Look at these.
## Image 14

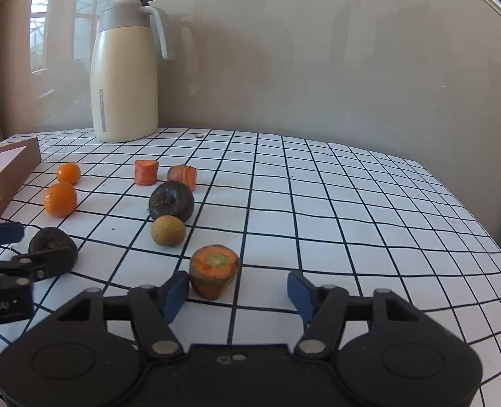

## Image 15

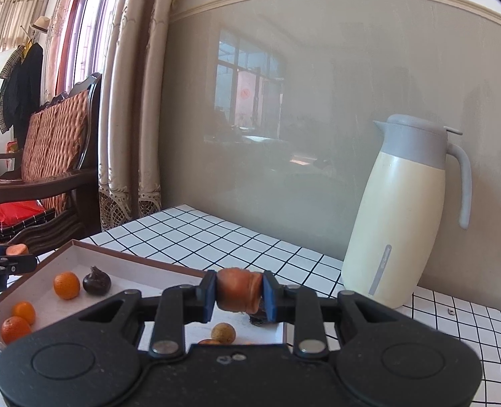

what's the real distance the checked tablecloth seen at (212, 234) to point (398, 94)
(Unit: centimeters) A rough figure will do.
roughly 45 cm
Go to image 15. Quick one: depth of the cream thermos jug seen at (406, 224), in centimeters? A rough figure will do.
roughly 28 cm
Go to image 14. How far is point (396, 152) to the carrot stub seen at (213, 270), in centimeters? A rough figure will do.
roughly 54 cm
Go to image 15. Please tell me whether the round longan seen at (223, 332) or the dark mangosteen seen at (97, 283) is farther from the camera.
the dark mangosteen
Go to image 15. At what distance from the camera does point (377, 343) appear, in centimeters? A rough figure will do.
roughly 5 cm
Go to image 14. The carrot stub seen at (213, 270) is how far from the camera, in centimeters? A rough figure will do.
roughly 13 cm
